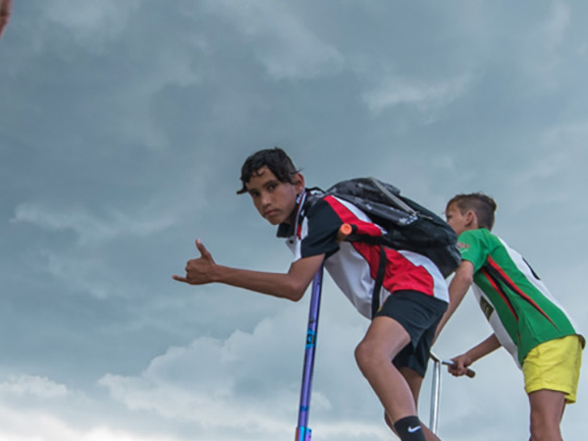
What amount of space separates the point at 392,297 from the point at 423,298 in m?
0.14

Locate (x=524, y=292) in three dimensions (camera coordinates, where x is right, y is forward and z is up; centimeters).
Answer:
(124, 516, -39)

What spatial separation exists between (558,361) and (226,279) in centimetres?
186

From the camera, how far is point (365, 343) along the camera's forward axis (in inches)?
163

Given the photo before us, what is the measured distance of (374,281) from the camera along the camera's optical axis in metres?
4.51

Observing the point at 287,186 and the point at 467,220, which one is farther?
the point at 467,220

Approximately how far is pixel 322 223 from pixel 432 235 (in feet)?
1.77

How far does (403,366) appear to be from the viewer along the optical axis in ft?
15.5

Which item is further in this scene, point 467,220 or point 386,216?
point 467,220

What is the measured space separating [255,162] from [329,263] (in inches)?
24.8

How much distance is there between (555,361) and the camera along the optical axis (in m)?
4.92

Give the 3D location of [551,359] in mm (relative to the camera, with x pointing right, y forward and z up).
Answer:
(1321, 4928, -715)

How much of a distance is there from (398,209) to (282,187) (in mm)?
579

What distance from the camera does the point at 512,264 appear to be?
5.27 meters

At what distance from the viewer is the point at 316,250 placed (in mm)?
4363

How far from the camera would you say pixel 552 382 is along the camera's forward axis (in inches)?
192

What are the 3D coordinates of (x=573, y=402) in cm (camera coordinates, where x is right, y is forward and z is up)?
(144, 496, -95)

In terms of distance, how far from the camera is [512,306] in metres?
5.17

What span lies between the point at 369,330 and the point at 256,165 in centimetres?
106

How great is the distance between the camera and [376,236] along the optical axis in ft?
14.6
